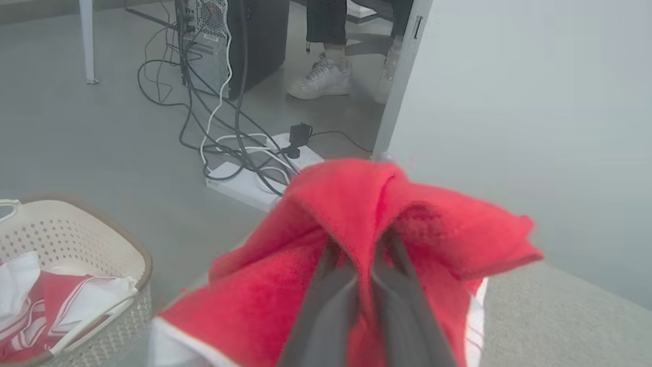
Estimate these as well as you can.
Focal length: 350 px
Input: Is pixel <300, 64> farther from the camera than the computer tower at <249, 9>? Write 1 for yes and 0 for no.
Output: 1
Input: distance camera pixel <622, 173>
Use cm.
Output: Roughly 50.8 cm from the viewpoint.
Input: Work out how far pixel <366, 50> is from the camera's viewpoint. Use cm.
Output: Around 169.0 cm.
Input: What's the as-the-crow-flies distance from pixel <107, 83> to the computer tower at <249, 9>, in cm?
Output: It's about 60.1 cm.
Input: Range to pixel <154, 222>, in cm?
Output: 87.1 cm from the camera.
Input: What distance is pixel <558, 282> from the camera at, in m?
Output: It's roughly 0.320 m from the lens.
